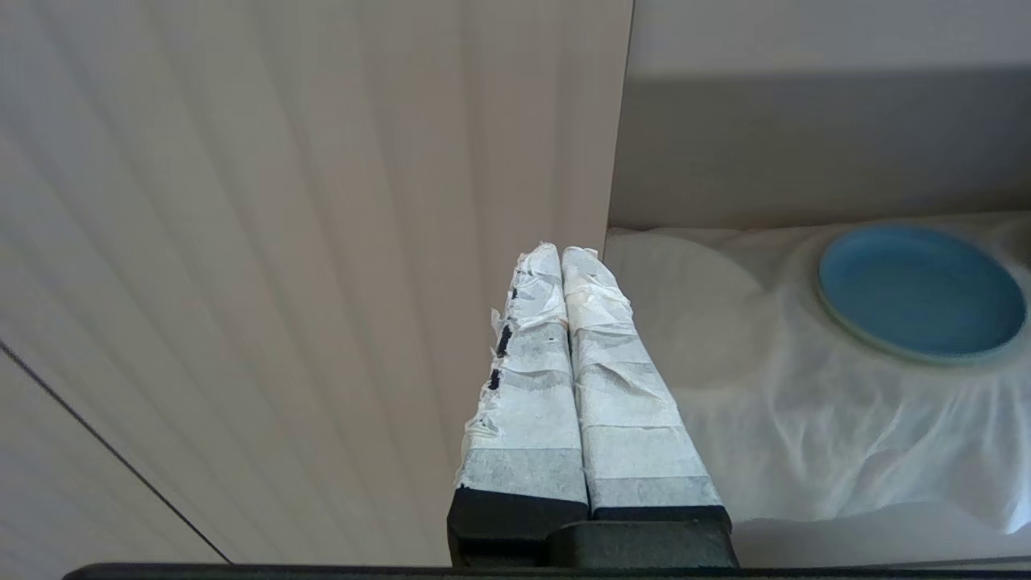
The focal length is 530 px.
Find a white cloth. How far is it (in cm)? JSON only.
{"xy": [839, 429], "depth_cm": 53.3}
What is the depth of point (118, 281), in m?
0.330
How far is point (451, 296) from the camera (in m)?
0.349
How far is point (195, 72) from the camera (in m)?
0.247
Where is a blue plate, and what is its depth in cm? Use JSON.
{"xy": [918, 292], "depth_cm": 60.3}
